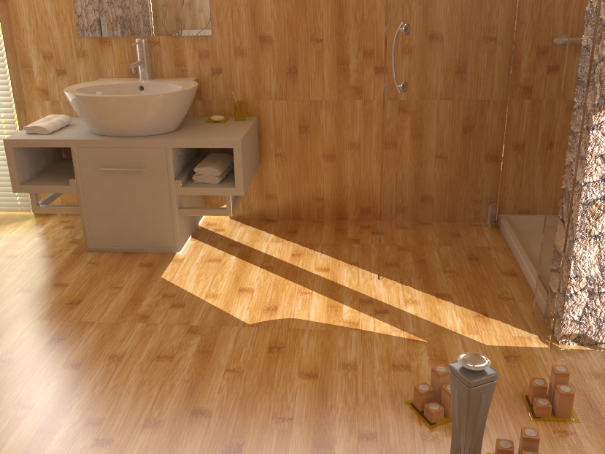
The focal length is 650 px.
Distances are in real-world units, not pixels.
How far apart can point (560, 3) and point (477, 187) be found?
94cm

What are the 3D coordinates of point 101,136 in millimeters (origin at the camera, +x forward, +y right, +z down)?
(3025, -944, -424)

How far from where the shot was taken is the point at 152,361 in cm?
228

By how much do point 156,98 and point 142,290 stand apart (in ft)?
2.83

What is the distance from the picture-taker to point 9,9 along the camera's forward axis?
10.8ft

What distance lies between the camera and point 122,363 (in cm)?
227

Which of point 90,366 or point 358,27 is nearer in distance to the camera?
point 90,366

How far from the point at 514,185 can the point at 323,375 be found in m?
1.74

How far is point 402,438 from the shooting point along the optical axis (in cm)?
190

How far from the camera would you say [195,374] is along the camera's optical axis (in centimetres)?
221

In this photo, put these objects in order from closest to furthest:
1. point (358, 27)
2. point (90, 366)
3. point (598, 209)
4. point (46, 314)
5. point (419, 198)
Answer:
point (598, 209) < point (90, 366) < point (46, 314) < point (419, 198) < point (358, 27)

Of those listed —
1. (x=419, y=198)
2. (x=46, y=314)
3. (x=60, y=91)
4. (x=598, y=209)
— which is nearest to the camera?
(x=598, y=209)

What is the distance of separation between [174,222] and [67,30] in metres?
1.17

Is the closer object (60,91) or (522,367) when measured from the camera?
(522,367)

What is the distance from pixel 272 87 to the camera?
10.9 feet

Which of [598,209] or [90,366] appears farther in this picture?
[90,366]

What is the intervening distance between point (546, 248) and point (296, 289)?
1023 mm

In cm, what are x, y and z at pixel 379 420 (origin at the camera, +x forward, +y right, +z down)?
(198, 23, 59)

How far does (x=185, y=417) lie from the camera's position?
1995mm

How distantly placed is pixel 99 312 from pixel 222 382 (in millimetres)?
742

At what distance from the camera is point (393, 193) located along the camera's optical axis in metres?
2.72

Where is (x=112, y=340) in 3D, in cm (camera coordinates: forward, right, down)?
(242, -72, 43)

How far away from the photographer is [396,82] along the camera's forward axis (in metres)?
2.54
